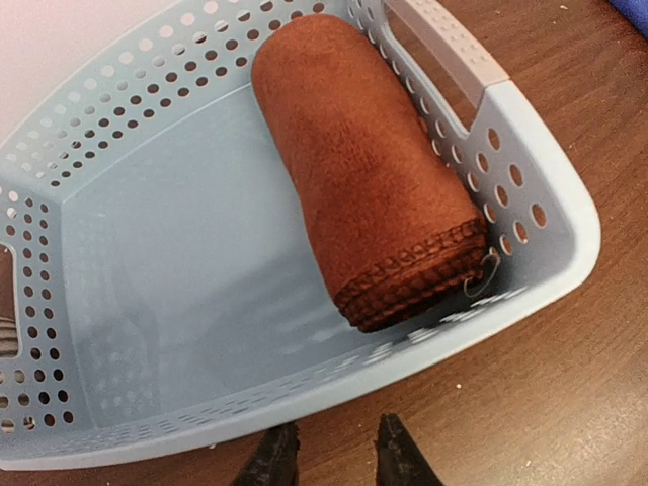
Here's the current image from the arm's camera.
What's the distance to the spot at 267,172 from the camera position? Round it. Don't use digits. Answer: Nineteen centimetres
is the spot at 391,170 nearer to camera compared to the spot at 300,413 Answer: No
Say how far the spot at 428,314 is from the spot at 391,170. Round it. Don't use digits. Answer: Seven centimetres
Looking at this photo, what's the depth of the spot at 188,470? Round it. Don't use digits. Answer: Sixteen centimetres
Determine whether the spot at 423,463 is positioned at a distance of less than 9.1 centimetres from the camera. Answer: Yes
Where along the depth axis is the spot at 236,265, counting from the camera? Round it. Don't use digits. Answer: Eighteen centimetres
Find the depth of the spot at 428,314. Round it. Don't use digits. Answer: Fifteen centimetres
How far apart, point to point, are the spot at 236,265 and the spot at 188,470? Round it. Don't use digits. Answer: Thirteen centimetres
